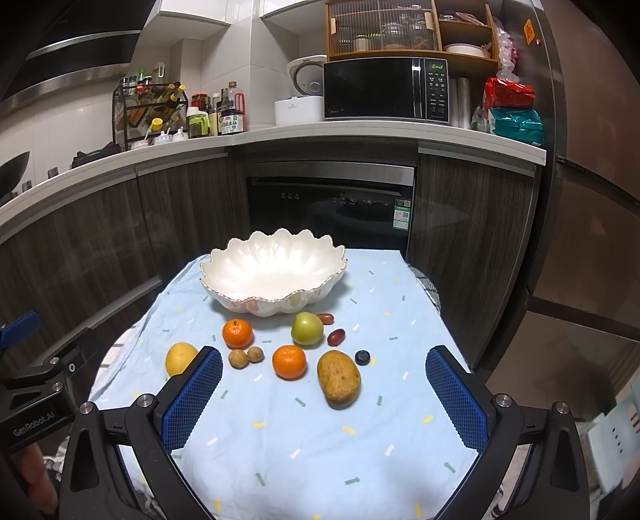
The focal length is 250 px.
Which is safer from a crop that removes the bottom part of the photo, the built-in dishwasher at <361, 205> or the yellow lemon at <181, 354>? -> The built-in dishwasher.
In a swap of the green apple at <307, 329> and the yellow lemon at <181, 354>, is the yellow lemon at <181, 354>'s trip across the image toward the left or right? -> Right.
Would a student be correct in claiming the camera is closer to the built-in dishwasher at <361, 205> than to the yellow lemon at <181, 354>? -> No.
An arrow drawn on the photo from the built-in dishwasher at <361, 205> to the yellow lemon at <181, 354> points which way horizontally, right or left? -> Left.
